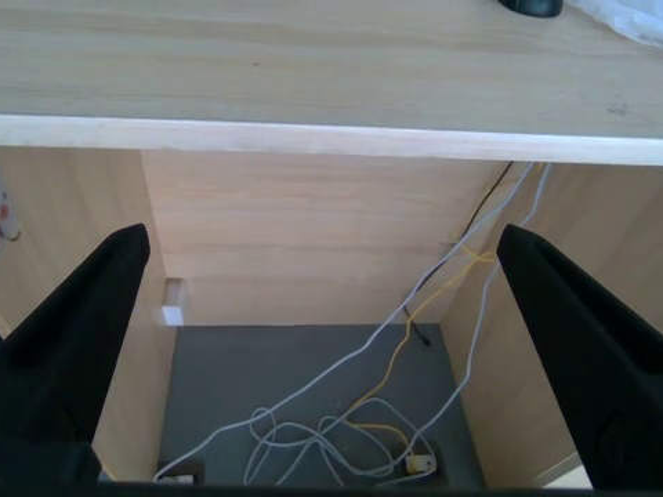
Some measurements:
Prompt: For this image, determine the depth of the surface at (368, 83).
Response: It's roughly 26.8 centimeters from the lens.

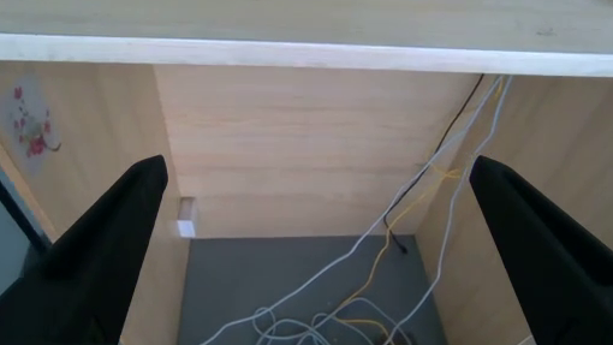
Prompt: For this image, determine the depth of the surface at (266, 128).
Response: It's roughly 95.6 centimeters from the lens.

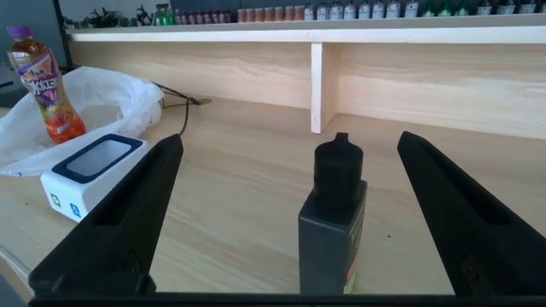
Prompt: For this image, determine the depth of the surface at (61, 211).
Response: It's roughly 35.4 centimeters from the lens.

